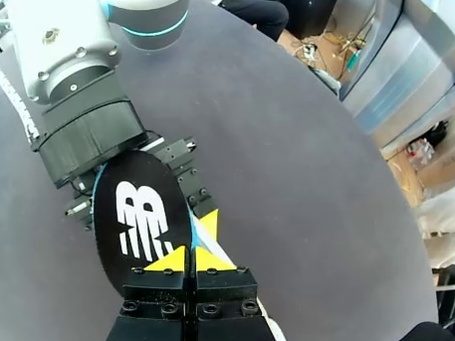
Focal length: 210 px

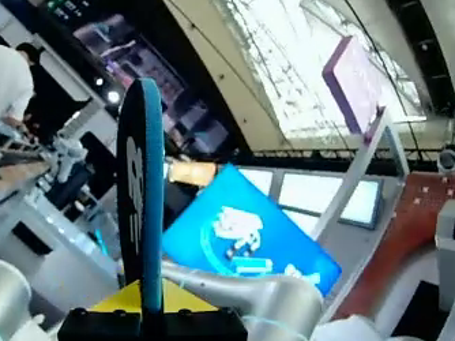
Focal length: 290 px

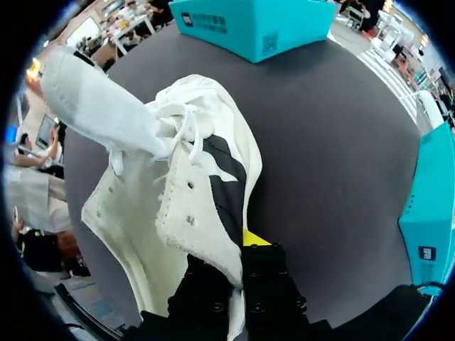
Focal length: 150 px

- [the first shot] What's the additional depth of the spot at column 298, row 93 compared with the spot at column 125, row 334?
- 29.1 centimeters
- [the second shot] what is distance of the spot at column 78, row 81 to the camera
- 608.6 centimeters
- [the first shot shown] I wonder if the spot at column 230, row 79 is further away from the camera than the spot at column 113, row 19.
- yes
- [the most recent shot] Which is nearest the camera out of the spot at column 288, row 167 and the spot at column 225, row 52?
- the spot at column 288, row 167
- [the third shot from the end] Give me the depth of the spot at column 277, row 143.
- 29.6 centimeters
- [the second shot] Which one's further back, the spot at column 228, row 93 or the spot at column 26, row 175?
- the spot at column 228, row 93
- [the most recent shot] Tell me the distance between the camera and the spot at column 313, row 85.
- 20.9 centimeters
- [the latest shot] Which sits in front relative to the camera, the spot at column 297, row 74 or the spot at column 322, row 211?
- the spot at column 322, row 211
